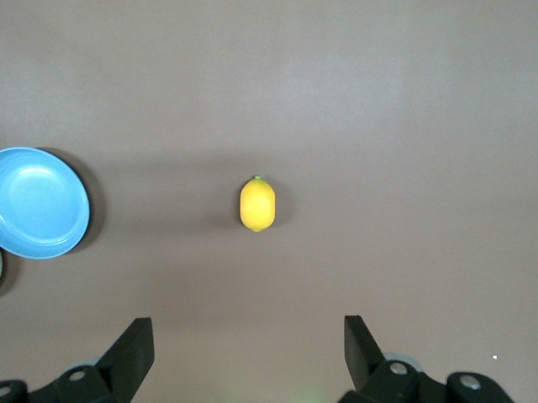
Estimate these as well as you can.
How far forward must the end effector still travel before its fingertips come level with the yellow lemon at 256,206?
35.8 cm.
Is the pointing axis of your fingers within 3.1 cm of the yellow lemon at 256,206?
Yep.
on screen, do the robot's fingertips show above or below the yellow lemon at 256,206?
Below.
